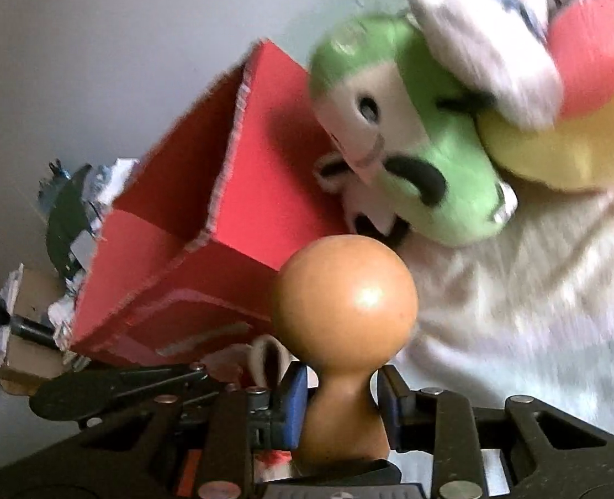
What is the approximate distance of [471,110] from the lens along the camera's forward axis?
0.505ft

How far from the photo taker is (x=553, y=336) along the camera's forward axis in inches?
6.77

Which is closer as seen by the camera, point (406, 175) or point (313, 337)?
point (313, 337)

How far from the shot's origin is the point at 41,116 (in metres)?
0.875

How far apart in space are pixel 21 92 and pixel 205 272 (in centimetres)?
98.5

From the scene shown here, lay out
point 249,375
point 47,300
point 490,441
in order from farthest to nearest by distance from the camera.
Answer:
point 47,300 > point 249,375 > point 490,441

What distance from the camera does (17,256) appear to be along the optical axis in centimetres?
158.9

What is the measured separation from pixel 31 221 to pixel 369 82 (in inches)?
61.76

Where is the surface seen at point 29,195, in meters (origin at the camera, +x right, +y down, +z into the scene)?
(-0.959, -0.194, 1.175)

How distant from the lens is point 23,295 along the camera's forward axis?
3.821 feet

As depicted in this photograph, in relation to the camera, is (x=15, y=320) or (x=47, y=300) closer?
(x=15, y=320)

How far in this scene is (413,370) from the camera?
223 millimetres

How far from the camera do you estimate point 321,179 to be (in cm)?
26.2

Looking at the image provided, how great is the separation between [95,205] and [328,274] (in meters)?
0.858

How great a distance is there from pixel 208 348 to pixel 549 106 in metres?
0.281

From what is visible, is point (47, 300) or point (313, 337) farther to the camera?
point (47, 300)

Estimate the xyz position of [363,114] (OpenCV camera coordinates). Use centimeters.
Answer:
(2.5, -6.3, 18.4)

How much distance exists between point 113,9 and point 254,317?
715 millimetres

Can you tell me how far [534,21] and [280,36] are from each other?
0.618 m

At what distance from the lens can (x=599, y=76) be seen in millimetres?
131

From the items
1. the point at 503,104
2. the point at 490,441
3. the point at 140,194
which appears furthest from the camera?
the point at 140,194

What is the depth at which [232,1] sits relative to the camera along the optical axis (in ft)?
2.044

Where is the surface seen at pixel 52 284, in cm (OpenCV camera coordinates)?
(-92.3, 11.2, 127.6)
